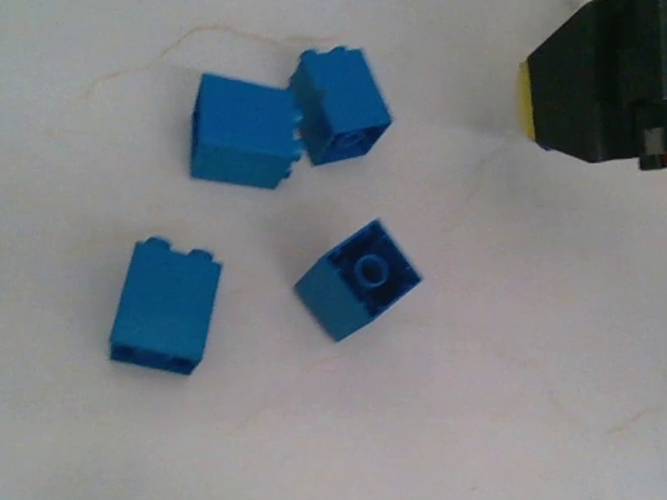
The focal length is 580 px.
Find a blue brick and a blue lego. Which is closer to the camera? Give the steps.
Blue brick: at (362, 276), depth ~ 23.9 cm
Blue lego: at (162, 322), depth ~ 20.3 cm
Comparison: 20.3 < 23.9
Answer: blue lego
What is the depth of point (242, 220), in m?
0.258
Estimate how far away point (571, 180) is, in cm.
34.6
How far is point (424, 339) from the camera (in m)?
0.280
